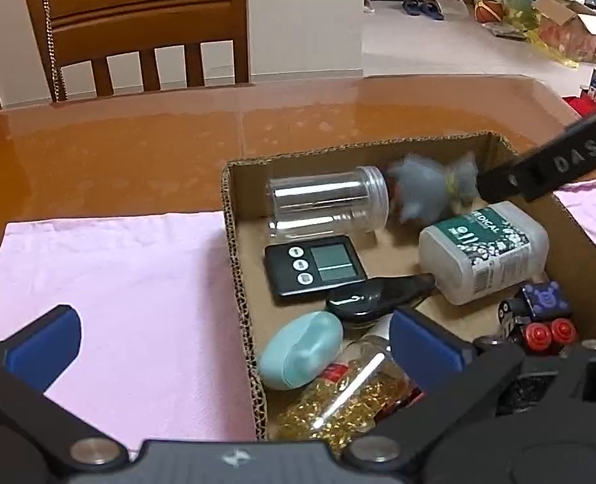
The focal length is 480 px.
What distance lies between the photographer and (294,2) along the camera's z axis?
189.5 cm

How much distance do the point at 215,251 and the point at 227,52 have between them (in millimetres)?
1869

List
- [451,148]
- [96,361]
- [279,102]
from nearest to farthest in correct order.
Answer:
[96,361]
[451,148]
[279,102]

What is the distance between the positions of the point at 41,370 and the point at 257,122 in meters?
0.46

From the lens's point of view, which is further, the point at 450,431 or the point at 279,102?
the point at 279,102

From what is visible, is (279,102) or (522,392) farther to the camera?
(279,102)

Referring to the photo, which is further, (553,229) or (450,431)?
(553,229)

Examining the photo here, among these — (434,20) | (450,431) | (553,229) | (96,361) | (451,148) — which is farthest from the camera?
(434,20)

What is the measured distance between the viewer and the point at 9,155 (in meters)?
0.48

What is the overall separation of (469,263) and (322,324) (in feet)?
0.35

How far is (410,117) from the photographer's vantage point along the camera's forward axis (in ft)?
1.80

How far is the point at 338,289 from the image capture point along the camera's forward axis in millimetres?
330

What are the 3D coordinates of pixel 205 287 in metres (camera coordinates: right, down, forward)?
(-0.070, 0.035, 0.359)

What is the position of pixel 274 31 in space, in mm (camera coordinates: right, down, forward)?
(-86, -935, 1979)

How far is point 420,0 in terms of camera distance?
3.30 meters

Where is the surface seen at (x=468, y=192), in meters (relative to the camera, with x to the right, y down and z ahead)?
(0.141, -0.038, 0.372)

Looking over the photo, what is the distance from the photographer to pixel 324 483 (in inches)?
2.25

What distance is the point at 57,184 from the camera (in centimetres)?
44.3

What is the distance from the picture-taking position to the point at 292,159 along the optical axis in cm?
37.1

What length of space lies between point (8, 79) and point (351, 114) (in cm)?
202.7

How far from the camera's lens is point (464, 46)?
8.791ft

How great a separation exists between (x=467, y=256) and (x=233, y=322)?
16.9 centimetres

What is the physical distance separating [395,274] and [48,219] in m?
0.31
